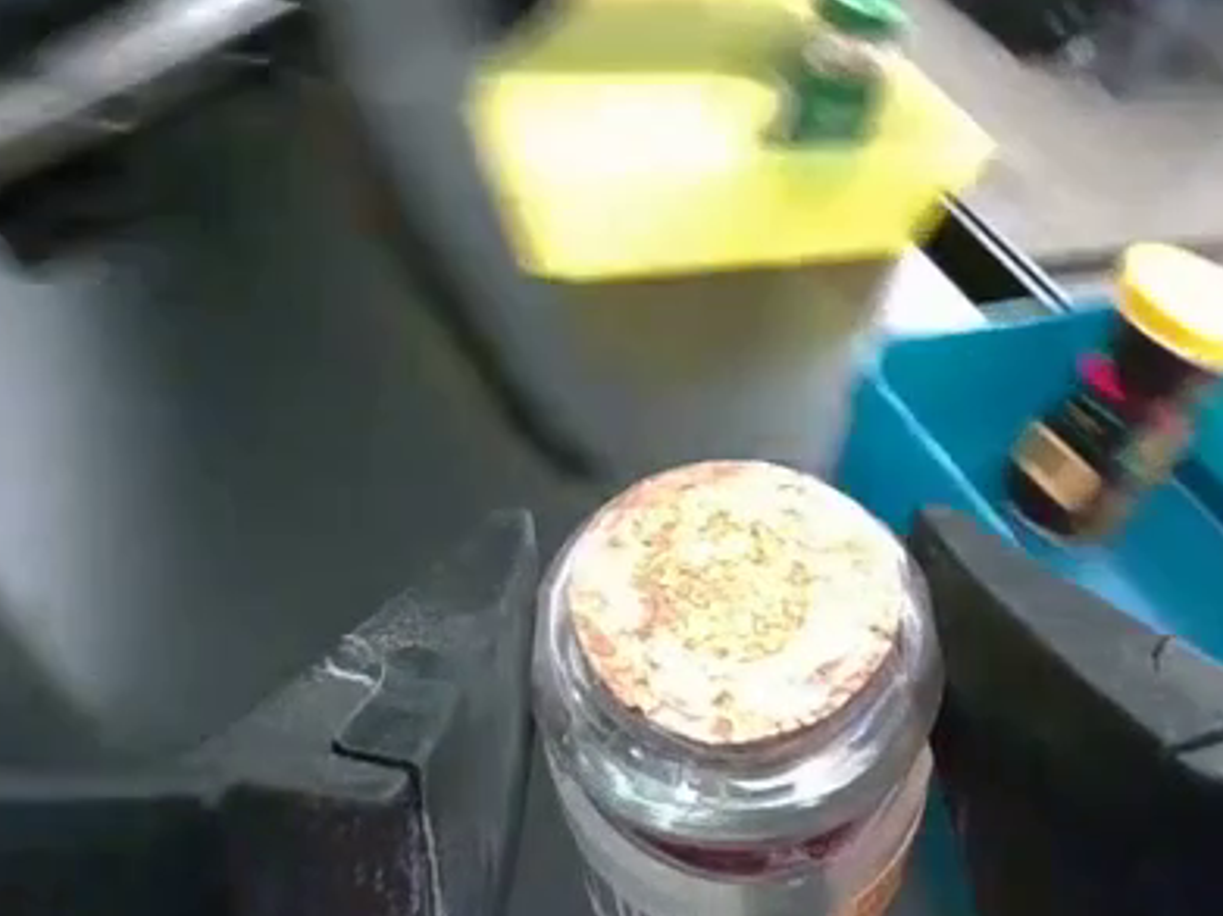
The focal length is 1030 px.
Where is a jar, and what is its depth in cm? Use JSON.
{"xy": [736, 664], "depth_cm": 8.2}
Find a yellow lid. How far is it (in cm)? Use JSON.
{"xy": [1190, 301], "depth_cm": 33.5}
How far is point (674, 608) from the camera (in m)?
0.086
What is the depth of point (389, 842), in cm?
5.7
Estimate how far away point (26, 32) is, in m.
0.123
